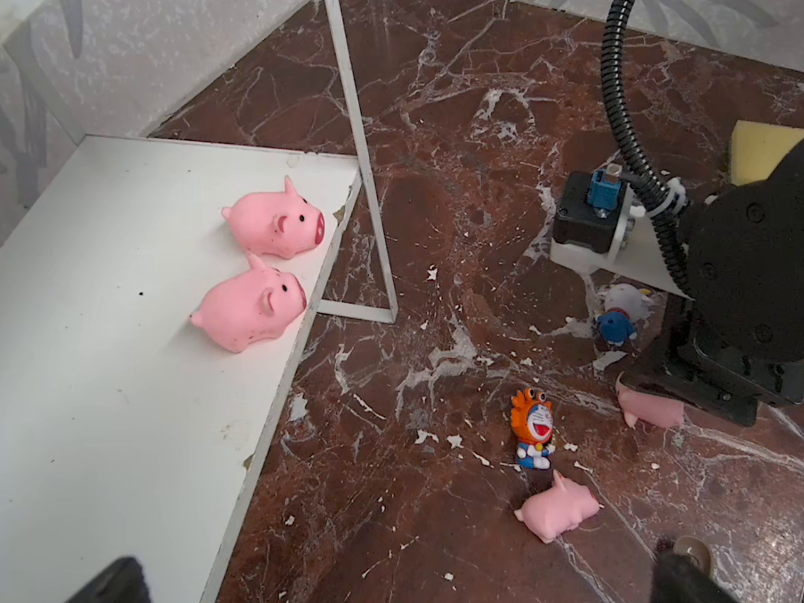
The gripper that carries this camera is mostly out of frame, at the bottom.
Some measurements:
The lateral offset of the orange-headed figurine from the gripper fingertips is 3.7 inches to the right.
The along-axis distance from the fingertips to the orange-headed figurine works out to 8.5 inches.
